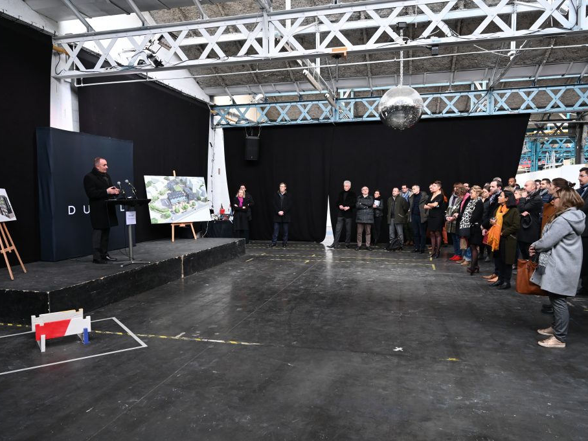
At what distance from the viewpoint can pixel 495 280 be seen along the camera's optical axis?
531 cm

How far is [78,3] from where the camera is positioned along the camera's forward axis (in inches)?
209

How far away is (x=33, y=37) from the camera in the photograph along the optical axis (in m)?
5.43

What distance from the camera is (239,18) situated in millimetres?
5270

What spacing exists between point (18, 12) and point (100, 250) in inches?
126

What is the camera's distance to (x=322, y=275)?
5.86 metres

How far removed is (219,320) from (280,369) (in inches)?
49.7

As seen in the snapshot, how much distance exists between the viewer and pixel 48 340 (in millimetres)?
3337

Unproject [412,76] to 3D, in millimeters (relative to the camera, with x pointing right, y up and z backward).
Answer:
(2646, 3210, -8780)

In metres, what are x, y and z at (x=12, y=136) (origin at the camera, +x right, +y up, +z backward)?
(-3.55, 1.06, -5.12)

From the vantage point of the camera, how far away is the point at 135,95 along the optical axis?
7.40 meters

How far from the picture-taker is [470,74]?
28.0ft

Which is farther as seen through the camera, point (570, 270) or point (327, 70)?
point (327, 70)

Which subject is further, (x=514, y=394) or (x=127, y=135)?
(x=127, y=135)

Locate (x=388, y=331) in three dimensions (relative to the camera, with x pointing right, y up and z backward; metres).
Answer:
(0.82, -0.96, -3.44)

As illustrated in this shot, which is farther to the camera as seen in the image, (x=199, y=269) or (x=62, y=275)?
(x=199, y=269)

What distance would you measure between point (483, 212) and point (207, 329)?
3889 millimetres

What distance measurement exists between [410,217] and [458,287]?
3.53 m

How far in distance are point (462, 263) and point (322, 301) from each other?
342 cm

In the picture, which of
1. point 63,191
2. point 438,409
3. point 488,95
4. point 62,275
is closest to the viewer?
point 438,409

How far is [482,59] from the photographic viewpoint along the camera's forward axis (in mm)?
7954

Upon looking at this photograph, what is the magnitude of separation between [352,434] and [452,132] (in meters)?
8.62

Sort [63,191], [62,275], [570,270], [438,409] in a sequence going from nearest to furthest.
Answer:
[438,409] < [570,270] < [62,275] < [63,191]
